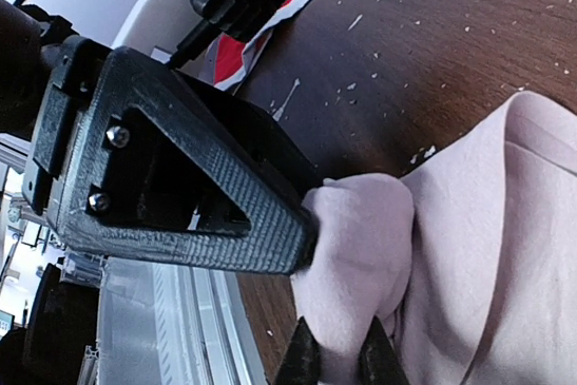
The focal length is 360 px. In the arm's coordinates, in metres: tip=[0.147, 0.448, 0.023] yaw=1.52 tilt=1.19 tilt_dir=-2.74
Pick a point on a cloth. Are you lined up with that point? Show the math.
Cloth: pixel (498, 263)
Going straight down, the gripper lands at: (387, 332)
Error right in the picture: about 0.042 m
Error up in the picture: about 0.013 m
Picture right, in the arm's axes = (cos(yaw), sin(yaw)) = (cos(1.52), sin(1.52)) = (0.051, 0.999)
Picture up, in the arm's axes = (-sin(yaw), cos(yaw)) = (-0.999, 0.051)
Move = error right * picture right + error up * picture up = 0.042 * (0.051, 0.999) + 0.013 * (-0.999, 0.051) = (-0.011, 0.043) m
New position = tip + move = (0.147, 0.448) + (-0.011, 0.043) = (0.136, 0.491) m
Distance to move = sqrt((-0.011)^2 + 0.043^2) = 0.044 m
Lined up (within 0.02 m)? 0.044 >= 0.02, so no
